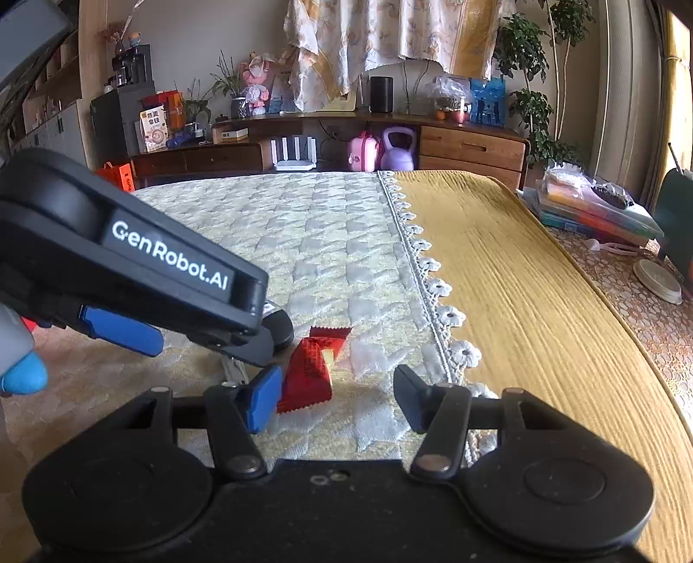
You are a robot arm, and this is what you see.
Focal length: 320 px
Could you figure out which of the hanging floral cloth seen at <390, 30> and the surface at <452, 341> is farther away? The hanging floral cloth seen at <390, 30>.
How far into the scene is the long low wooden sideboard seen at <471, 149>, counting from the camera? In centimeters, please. About 126.8 centimeters.
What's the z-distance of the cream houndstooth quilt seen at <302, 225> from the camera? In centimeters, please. About 33.4 centimeters.
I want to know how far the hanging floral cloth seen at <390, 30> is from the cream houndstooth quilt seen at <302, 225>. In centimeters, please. About 155.2 centimeters.
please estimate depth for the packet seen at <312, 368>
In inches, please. About 6.1 inches.
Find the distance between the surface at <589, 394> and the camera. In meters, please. About 0.150 meters.
